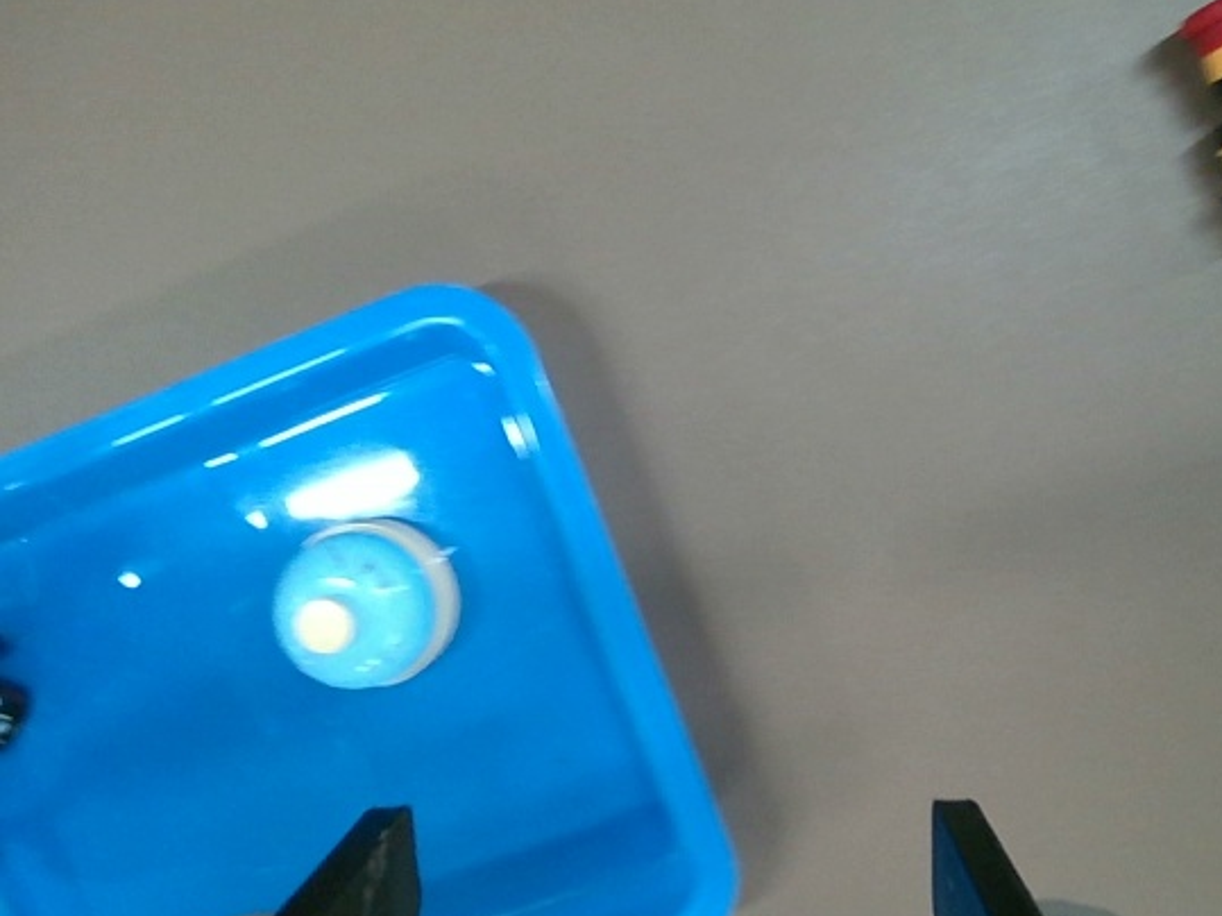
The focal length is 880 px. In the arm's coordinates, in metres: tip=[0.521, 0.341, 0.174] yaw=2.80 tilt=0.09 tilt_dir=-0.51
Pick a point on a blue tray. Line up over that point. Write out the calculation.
Blue tray: at (184, 774)
Where the gripper would land: (736, 608)
Error right in the picture ≈ -0.229 m
Error up in the picture ≈ -0.071 m
Picture right, in the arm's axes = (cos(yaw), sin(yaw)) = (cos(2.80), sin(2.80)) = (-0.942, 0.335)
Picture up, in the arm's axes = (-sin(yaw), cos(yaw)) = (-0.335, -0.942)
Move = error right · picture right + error up · picture up = -0.229 · (-0.942, 0.335) + (-0.071) · (-0.335, -0.942) = (0.240, -0.010) m
New position = tip + move = (0.521, 0.341) + (0.240, -0.010) = (0.761, 0.331) m
Distance to move = √(0.240² + (-0.010)²) = 0.240 m
Already lined up (within 0.02 m)? 0.240 ≥ 0.02, so no
